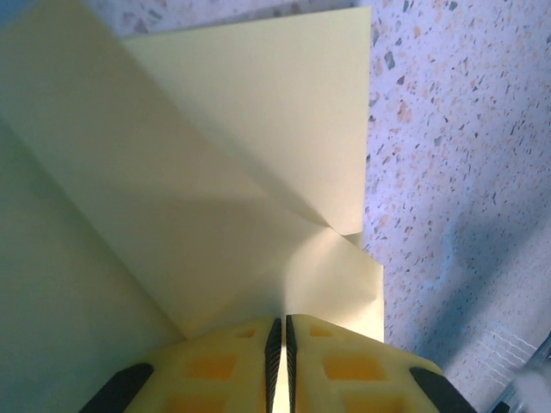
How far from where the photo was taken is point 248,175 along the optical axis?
2.75 inches

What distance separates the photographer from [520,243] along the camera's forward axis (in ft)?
0.72

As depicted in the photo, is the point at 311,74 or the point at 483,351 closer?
the point at 311,74

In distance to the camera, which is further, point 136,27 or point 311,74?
point 311,74

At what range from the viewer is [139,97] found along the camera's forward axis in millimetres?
52

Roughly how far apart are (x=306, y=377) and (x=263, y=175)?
0.04m

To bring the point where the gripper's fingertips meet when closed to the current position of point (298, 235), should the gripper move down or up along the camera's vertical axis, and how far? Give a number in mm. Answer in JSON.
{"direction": "up", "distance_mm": 27}

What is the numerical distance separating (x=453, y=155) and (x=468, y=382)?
24.1cm

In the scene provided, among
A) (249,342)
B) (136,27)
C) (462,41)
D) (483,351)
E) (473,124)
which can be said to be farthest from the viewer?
(483,351)

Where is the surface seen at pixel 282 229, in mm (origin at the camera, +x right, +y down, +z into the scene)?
(2, 6, 81)

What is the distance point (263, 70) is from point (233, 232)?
3.3 cm

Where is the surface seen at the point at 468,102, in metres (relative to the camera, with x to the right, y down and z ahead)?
(0.067, -0.036, 0.115)

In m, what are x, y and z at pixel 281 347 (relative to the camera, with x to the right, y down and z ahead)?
(0.002, 0.041, 0.096)

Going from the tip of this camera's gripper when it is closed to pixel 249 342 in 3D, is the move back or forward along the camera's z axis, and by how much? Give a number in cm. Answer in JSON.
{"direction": "back", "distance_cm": 2.2}

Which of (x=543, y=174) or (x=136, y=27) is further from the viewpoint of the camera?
(x=543, y=174)

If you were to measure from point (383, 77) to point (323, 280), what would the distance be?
0.06 metres

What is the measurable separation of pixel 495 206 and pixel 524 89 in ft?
0.18

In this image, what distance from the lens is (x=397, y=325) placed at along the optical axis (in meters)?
0.14

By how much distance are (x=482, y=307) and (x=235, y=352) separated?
0.21 m

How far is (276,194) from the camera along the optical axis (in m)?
0.08

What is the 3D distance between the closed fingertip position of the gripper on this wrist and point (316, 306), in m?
0.01

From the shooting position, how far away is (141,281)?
0.06 meters

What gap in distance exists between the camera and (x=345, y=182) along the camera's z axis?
9.0 centimetres

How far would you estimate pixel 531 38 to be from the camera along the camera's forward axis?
126mm

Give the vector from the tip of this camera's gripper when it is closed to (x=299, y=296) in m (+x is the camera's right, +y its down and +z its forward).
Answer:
(0.005, -0.009, 0.001)

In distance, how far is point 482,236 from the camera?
0.17m

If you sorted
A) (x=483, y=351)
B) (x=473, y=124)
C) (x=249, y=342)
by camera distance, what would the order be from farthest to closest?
(x=483, y=351) > (x=473, y=124) > (x=249, y=342)
